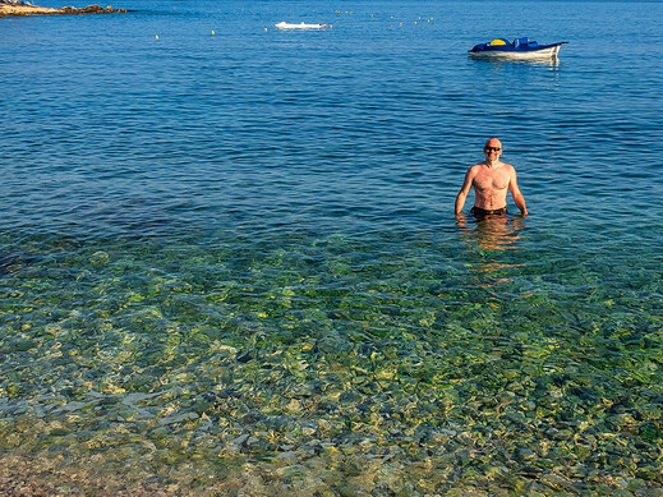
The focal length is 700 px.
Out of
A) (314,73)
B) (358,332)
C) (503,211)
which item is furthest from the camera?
(314,73)

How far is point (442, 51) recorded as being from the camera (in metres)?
75.7

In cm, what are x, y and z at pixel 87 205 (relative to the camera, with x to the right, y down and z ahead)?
(-650, -120, 1963)

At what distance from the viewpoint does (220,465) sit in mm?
8538

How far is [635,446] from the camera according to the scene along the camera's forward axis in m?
8.47

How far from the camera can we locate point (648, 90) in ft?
141

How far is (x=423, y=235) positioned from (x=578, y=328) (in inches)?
211

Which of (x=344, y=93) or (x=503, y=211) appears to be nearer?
(x=503, y=211)

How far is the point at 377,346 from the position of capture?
1117 cm

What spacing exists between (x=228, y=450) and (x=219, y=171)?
15.4 m

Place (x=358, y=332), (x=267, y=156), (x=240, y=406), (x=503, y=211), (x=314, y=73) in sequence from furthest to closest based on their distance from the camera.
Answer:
(x=314, y=73) → (x=267, y=156) → (x=503, y=211) → (x=358, y=332) → (x=240, y=406)

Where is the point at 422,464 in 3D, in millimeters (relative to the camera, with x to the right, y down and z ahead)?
(1079, 2521, 8421)

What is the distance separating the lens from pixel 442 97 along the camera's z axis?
136 ft

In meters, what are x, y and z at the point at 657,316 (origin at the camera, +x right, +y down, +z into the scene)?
(5.59, 1.17, 11.72)

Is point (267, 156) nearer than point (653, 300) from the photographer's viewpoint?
No

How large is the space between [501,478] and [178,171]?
57.6ft

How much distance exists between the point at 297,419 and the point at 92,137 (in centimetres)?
2348

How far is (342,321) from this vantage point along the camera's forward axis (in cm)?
1210

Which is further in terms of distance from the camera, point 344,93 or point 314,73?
point 314,73

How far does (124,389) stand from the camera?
408 inches

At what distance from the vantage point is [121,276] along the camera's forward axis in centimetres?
1439

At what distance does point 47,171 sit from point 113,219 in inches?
267

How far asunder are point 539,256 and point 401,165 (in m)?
9.78
